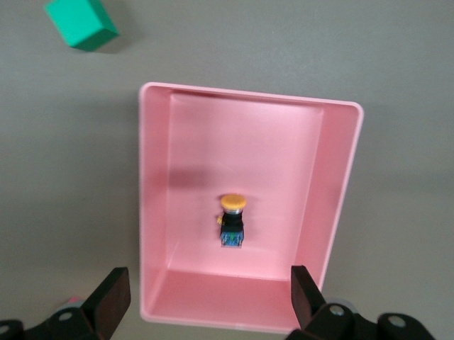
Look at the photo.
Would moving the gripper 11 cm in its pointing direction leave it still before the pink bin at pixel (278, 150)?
yes
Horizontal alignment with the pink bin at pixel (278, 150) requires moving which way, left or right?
right
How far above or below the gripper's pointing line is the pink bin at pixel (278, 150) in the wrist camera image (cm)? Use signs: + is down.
-6.2
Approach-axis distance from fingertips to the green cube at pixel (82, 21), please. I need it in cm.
18.4
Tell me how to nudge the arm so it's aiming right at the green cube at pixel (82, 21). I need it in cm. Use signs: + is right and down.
-15.9, -21.6
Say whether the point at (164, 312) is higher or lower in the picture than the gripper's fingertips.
lower
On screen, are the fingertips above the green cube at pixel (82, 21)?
no
